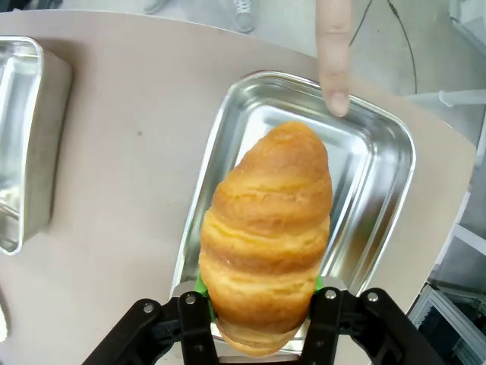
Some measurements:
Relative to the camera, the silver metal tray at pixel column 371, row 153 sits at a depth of 19.7 cm.
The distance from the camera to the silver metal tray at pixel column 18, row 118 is 20.4 cm.
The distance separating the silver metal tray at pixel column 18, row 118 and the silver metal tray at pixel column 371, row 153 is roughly 33.2 cm.
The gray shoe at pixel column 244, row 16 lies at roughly 91.2 cm from the camera.
